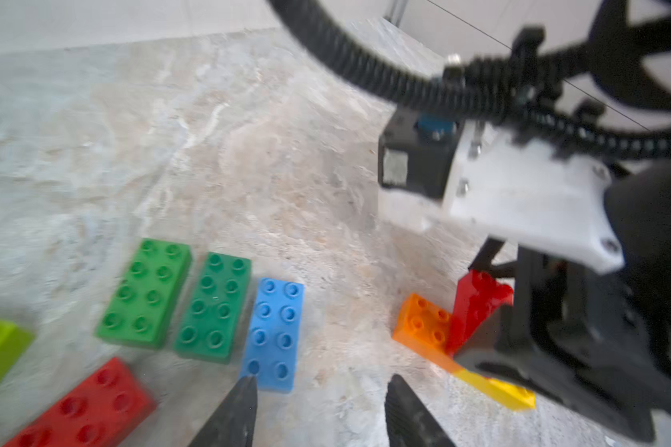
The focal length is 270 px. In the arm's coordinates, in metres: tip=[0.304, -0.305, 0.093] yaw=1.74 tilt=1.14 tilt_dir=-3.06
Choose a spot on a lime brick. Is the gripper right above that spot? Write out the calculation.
Lime brick: at (6, 343)
Where the gripper would land: (296, 412)
Error right in the image ≈ -0.156 m
Error up in the image ≈ 0.025 m
Image right, in the arm's axes = (cos(yaw), sin(yaw)) = (cos(1.74), sin(1.74)) = (-0.168, 0.986)
Image up, in the arm's axes = (-sin(yaw), cos(yaw)) = (-0.986, -0.168)
Move = error right · image right + error up · image up = -0.156 · (-0.168, 0.986) + 0.025 · (-0.986, -0.168) = (0.002, -0.158) m
Target = tip + move = (0.304, -0.305) + (0.002, -0.158) = (0.306, -0.463) m
Length of the move = √(0.002² + (-0.158)²) = 0.158 m
Lined up (within 0.02 m)? 0.158 ≥ 0.02, so no
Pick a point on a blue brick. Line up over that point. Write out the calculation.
Blue brick: at (275, 321)
Where the gripper would land: (296, 412)
Error right in the image ≈ -0.019 m
Error up in the image ≈ 0.044 m
Image right, in the arm's axes = (cos(yaw), sin(yaw)) = (cos(1.74), sin(1.74)) = (-0.168, 0.986)
Image up, in the arm's axes = (-sin(yaw), cos(yaw)) = (-0.986, -0.168)
Move = error right · image right + error up · image up = -0.019 · (-0.168, 0.986) + 0.044 · (-0.986, -0.168) = (-0.040, -0.026) m
Target = tip + move = (0.304, -0.305) + (-0.040, -0.026) = (0.264, -0.331) m
Length of the move = √((-0.040)² + (-0.026)²) = 0.048 m
Lined up to begin with (within 0.02 m)? 0.048 ≥ 0.02, so no
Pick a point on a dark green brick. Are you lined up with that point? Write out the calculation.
Dark green brick: at (134, 323)
Where the gripper would land: (296, 412)
Error right in the image ≈ -0.096 m
Error up in the image ≈ 0.037 m
Image right, in the arm's axes = (cos(yaw), sin(yaw)) = (cos(1.74), sin(1.74)) = (-0.168, 0.986)
Image up, in the arm's axes = (-sin(yaw), cos(yaw)) = (-0.986, -0.168)
Move = error right · image right + error up · image up = -0.096 · (-0.168, 0.986) + 0.037 · (-0.986, -0.168) = (-0.020, -0.101) m
Target = tip + move = (0.304, -0.305) + (-0.020, -0.101) = (0.284, -0.406) m
Length of the move = √((-0.020)² + (-0.101)²) = 0.103 m
Lined up (within 0.02 m)? 0.103 ≥ 0.02, so no
